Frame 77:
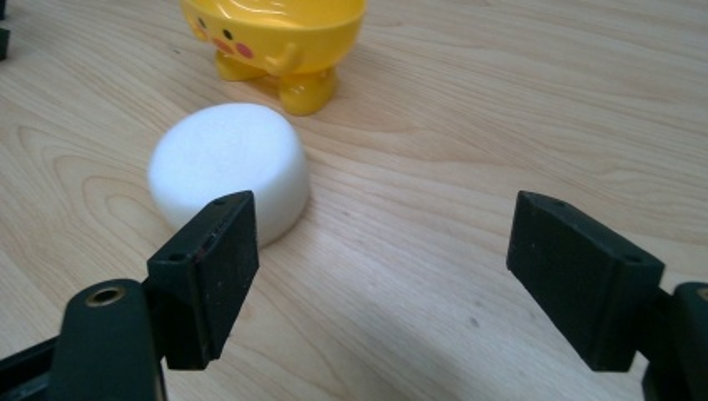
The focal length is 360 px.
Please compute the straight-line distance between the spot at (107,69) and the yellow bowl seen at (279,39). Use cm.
approx. 16.2 centimetres
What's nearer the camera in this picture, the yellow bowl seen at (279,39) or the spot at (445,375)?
the spot at (445,375)
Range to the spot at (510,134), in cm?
approx. 19.7 centimetres
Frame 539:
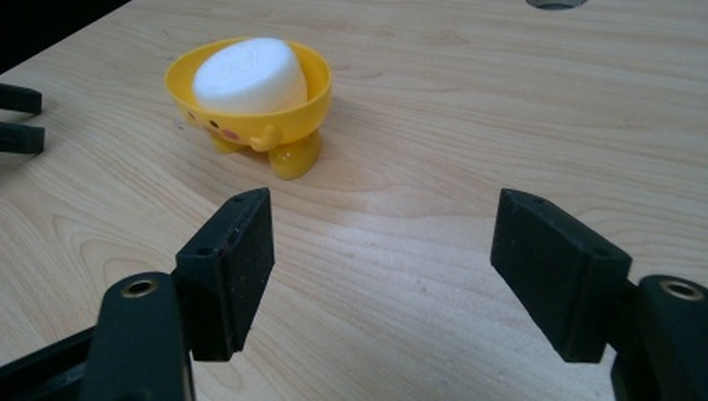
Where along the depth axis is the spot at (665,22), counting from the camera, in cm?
approx. 26.7 centimetres
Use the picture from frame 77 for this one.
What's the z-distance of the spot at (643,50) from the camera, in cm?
approx. 24.1 centimetres
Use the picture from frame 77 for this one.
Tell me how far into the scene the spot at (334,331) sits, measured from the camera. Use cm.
approx. 13.8 centimetres
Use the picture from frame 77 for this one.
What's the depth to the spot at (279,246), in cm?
approx. 16.1 centimetres
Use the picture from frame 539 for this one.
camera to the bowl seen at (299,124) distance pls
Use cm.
approx. 19.5 centimetres
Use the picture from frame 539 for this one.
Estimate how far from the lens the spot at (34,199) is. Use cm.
approx. 27.1 centimetres
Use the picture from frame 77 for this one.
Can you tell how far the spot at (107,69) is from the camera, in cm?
approx. 25.5 centimetres
